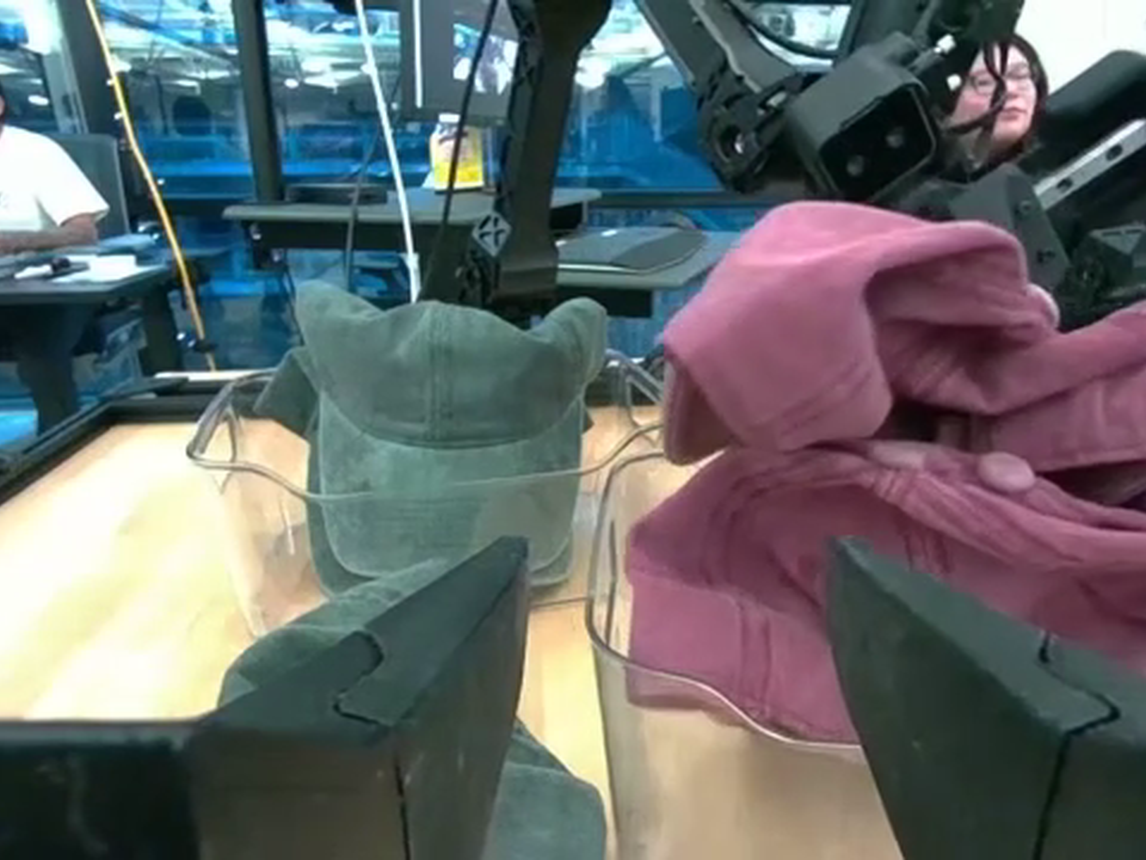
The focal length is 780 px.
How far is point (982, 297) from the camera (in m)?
0.232
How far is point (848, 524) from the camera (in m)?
0.223
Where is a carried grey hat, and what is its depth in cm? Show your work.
Location: (440, 426)
Endpoints: (305, 436), (581, 450)
Span in the image = sqrt((581 - 305)^2 + (450 - 436)^2) = 276 px
Real span: about 16.6 cm
Distance = focal length * real span / span in the image = 780 * 16.6 / 276 = 46.9 cm
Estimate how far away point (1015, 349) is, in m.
0.236
